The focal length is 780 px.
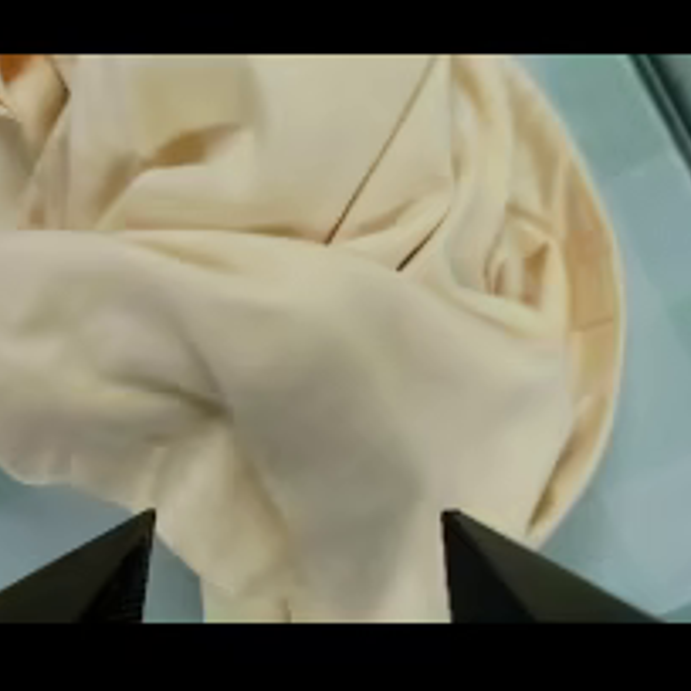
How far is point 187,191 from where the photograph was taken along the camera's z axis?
0.818 feet

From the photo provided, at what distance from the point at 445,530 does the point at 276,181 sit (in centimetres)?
12.2

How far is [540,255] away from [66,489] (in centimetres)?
17.6

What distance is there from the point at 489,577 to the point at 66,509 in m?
0.15

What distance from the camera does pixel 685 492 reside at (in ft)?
0.79

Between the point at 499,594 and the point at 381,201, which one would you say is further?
the point at 381,201

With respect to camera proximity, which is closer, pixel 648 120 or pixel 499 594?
pixel 499 594

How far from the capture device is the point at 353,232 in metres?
0.26

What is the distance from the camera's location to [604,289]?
25.5 centimetres

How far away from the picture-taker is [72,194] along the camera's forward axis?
25.3 cm

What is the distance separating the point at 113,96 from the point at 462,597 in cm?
18.6

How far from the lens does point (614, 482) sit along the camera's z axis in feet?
0.80

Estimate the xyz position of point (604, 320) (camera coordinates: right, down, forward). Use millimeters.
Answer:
(82, -8, 254)

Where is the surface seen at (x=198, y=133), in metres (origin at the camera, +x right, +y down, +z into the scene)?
(-0.048, -0.069, 0.254)

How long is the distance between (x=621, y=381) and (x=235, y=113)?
0.492ft

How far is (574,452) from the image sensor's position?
247 mm

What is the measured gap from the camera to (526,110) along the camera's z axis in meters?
0.27

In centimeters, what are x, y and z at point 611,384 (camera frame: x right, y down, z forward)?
(8.2, 1.2, 24.6)

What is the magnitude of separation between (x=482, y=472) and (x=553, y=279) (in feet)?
0.22

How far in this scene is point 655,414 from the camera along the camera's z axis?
0.25 metres

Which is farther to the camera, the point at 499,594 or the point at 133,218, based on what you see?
the point at 133,218
